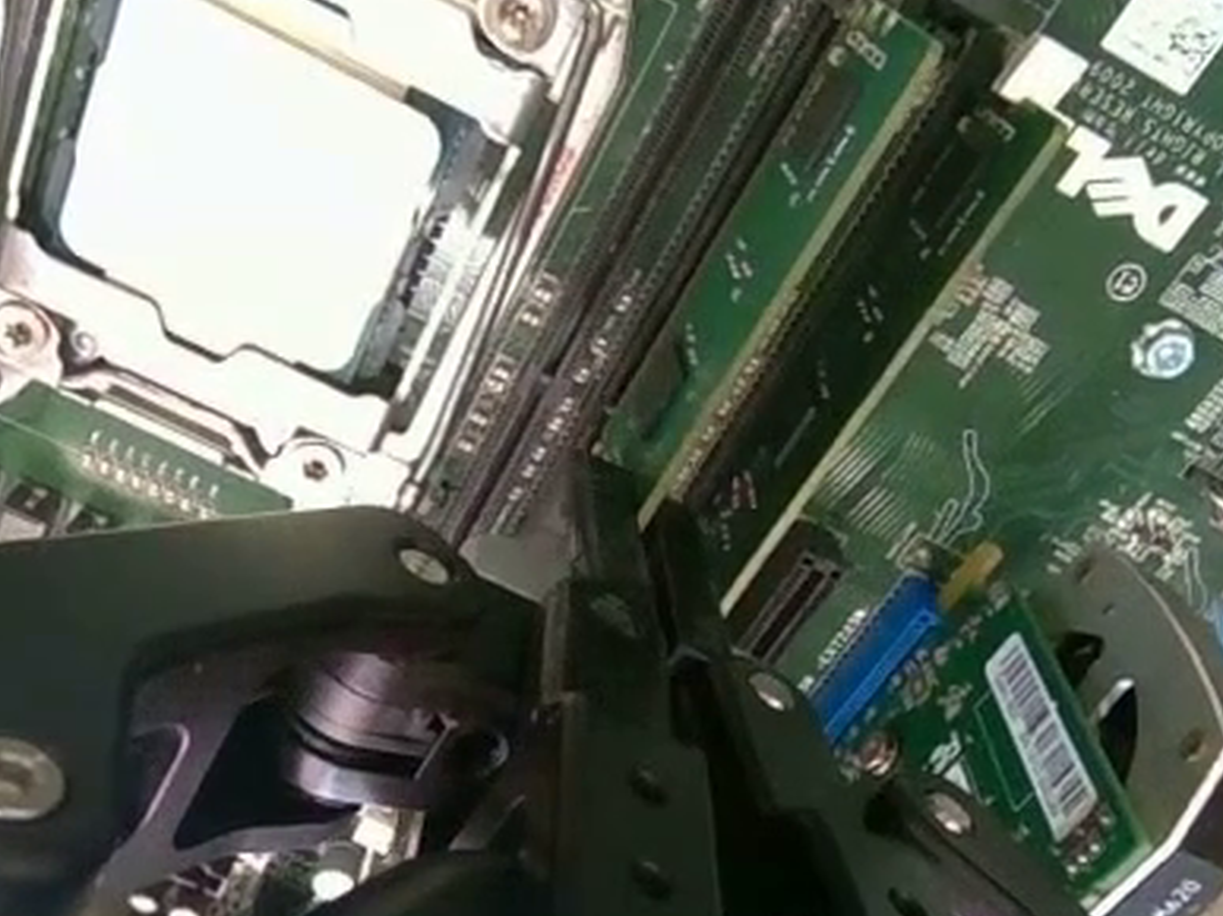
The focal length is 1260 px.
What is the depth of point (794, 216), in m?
0.15
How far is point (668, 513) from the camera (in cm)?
15.9
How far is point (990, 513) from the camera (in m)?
0.19
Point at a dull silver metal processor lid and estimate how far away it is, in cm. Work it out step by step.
Position in the image: (254, 168)
Endpoints: (86, 112), (397, 274)
Span in the image = sqrt((397 - 86)^2 + (274 - 112)^2) = 351 px
True span ≈ 4.4 cm
Depth = focal length * true span / span in the image = 1260 * 4.4 / 351 = 15.8 cm
